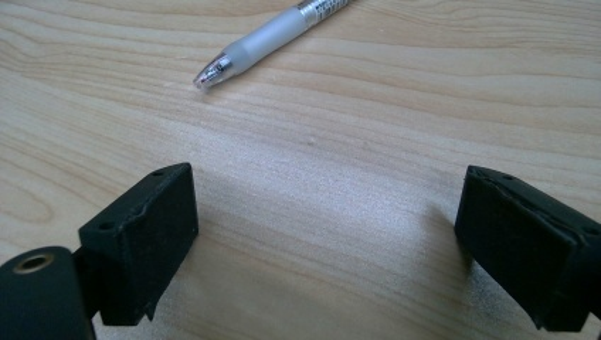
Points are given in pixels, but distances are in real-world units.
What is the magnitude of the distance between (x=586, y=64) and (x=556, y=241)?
0.12 m

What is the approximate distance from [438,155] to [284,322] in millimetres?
78

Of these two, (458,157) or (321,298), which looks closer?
(321,298)

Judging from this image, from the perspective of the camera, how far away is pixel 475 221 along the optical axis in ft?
0.27

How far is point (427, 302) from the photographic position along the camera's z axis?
0.09 metres

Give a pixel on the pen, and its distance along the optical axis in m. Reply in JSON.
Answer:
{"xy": [272, 38], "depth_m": 0.128}

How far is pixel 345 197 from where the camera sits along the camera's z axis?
0.11 meters

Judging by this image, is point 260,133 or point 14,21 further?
point 14,21

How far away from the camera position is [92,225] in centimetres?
6.0

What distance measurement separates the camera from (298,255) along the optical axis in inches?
3.83

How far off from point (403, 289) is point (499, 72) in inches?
4.03

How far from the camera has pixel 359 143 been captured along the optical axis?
0.12 metres

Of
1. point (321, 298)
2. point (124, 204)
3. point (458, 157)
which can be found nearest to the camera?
point (124, 204)

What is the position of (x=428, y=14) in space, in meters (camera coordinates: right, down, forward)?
(0.062, -0.074, 0.147)

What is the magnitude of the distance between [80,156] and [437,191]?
12.9 cm

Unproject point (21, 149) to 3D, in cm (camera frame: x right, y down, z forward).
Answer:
(-10.3, -0.8, 11.3)

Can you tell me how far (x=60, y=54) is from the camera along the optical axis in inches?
5.29

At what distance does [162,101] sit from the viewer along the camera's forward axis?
0.12 m
